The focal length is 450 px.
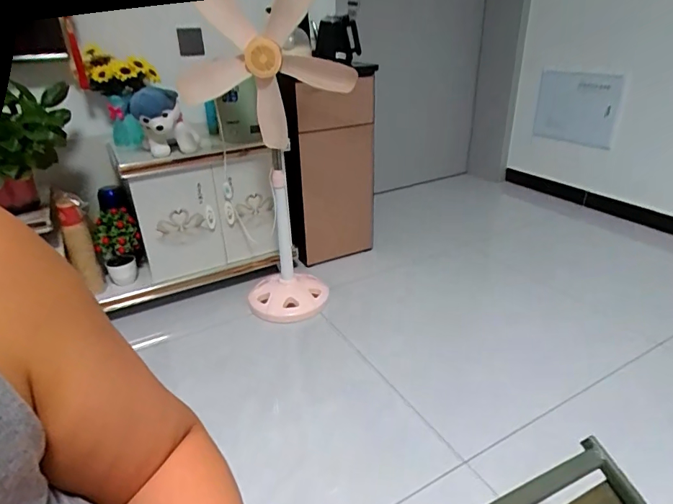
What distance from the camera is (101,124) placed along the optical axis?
1.506 metres

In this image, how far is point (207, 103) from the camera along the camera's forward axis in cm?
142.3

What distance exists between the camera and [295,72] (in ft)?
3.981

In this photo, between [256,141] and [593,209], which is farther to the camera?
[593,209]

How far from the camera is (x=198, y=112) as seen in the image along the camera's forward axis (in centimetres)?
148.3

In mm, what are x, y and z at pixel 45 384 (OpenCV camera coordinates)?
(-150, 68, 230)

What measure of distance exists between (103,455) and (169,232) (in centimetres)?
122.9

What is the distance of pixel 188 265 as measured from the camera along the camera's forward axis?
4.745 ft

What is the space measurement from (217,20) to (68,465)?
1.011 m

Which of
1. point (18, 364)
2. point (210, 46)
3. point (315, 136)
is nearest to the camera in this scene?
point (18, 364)

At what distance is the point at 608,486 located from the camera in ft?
2.036

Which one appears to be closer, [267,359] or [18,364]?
[18,364]

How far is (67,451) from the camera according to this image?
0.250 m

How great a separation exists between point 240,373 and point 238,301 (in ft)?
0.801

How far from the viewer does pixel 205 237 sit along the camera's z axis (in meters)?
1.444

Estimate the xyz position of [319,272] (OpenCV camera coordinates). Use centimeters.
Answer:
(-6.7, 8.2, 177.4)

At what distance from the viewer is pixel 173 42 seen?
4.829ft

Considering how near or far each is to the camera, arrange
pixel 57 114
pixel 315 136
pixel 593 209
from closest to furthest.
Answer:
pixel 57 114, pixel 315 136, pixel 593 209

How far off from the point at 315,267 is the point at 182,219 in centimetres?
57.7

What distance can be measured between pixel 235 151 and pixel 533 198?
1.617 m

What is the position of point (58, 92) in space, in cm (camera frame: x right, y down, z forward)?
(-80.0, -45.8, 128.1)

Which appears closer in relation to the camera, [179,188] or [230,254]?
[179,188]

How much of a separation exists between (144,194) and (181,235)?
0.553ft
